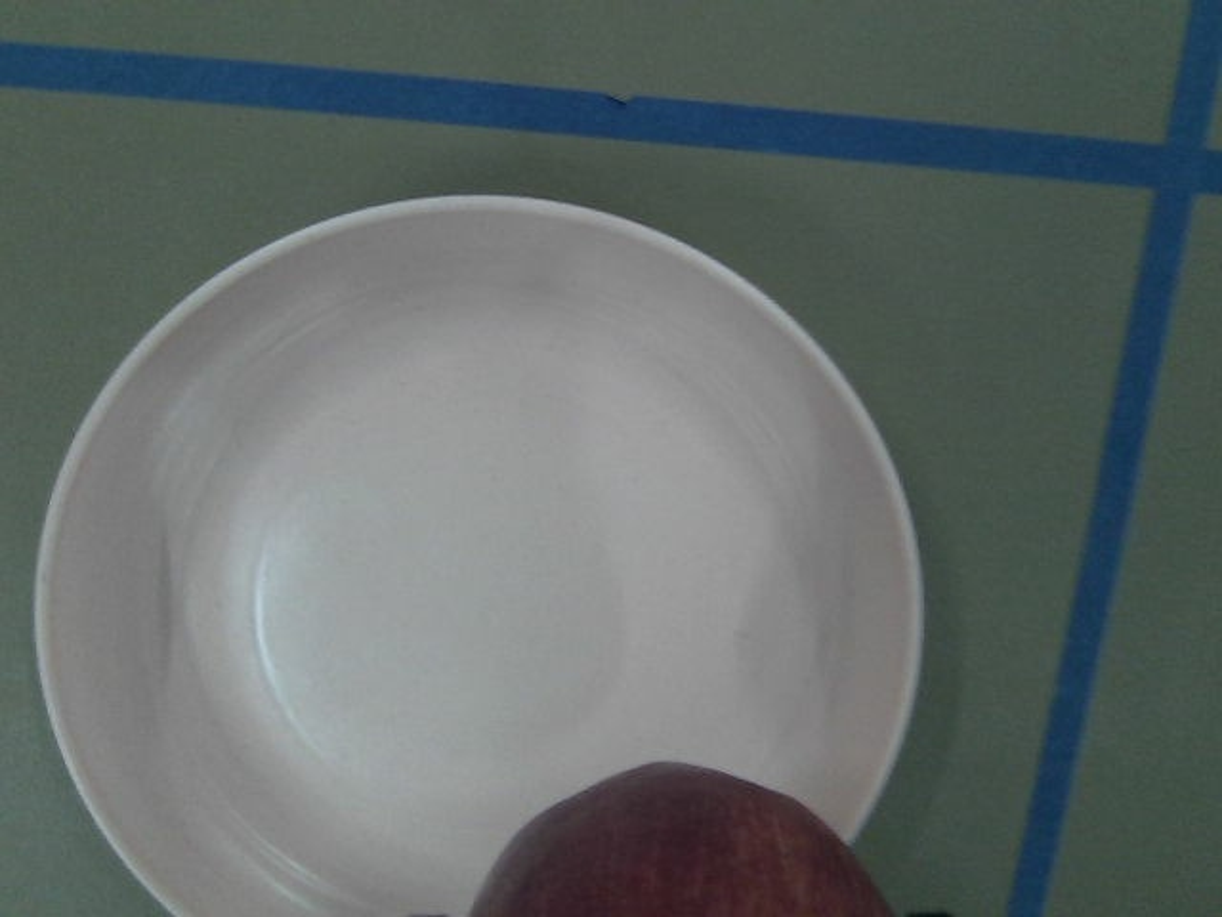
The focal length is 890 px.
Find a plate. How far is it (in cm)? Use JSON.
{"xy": [472, 511], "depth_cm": 21.9}
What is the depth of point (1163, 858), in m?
0.238
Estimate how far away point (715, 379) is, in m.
0.211
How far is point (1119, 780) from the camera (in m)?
0.234
